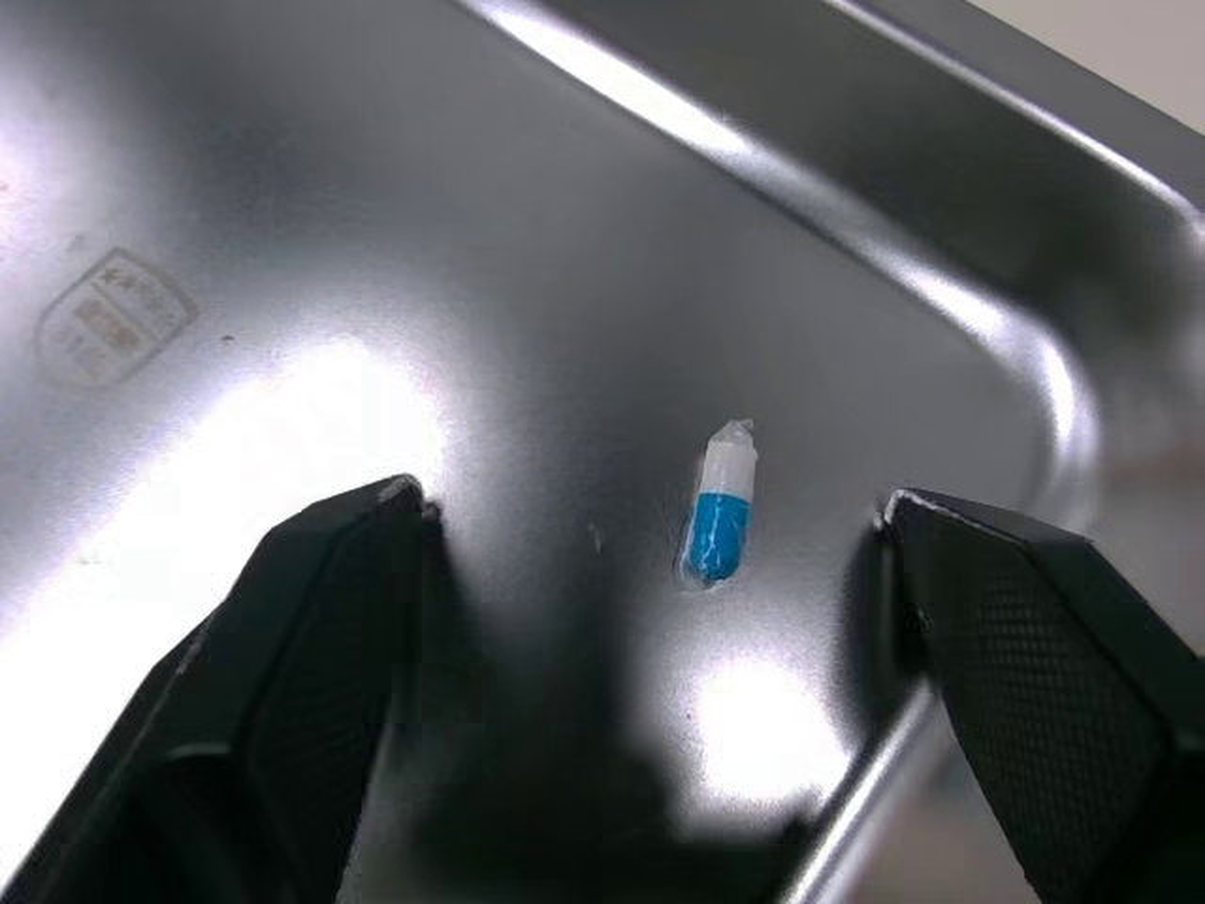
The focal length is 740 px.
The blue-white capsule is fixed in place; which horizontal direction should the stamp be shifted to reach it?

Right

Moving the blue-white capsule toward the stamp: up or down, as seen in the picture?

Up

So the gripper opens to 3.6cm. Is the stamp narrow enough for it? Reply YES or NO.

YES

